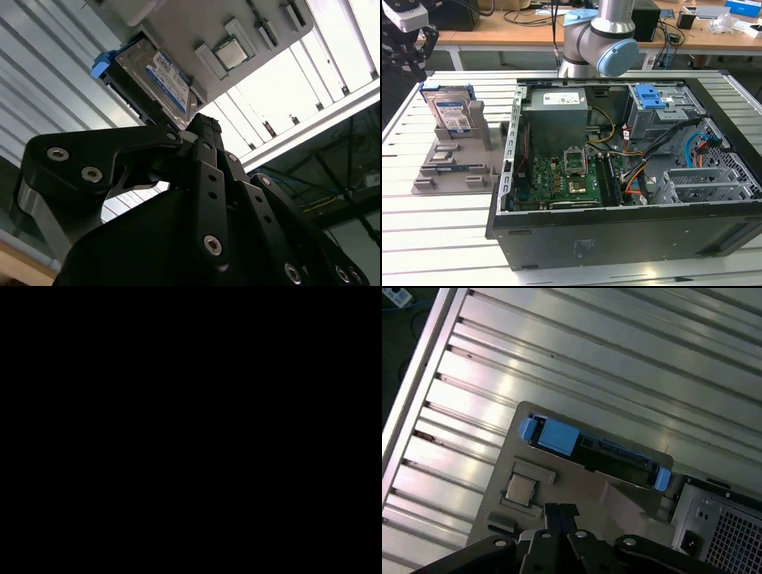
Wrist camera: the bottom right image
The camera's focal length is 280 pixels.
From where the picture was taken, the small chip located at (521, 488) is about 34 centimetres away.
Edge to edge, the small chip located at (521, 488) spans 3 centimetres.
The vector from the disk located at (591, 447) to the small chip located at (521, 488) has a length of 16 centimetres.
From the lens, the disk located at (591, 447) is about 21 centimetres away.
